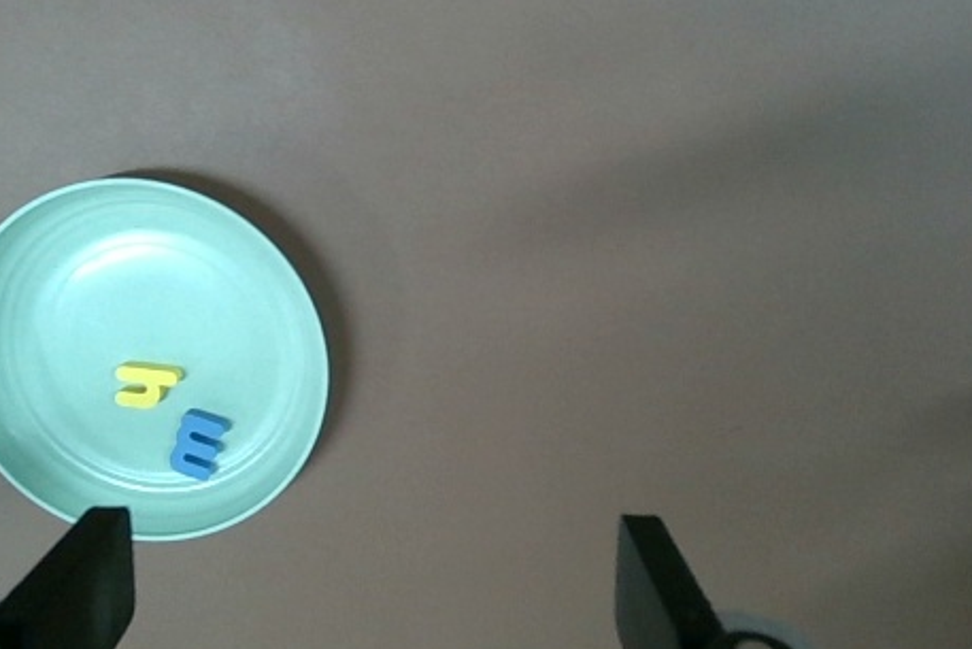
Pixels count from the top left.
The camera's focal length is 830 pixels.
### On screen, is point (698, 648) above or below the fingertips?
Below

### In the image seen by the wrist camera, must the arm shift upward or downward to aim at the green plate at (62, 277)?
Up

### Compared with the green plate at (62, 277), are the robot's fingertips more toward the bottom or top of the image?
Bottom

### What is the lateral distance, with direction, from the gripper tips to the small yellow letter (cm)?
14.5 centimeters to the left

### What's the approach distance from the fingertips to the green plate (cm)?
27.6 centimeters

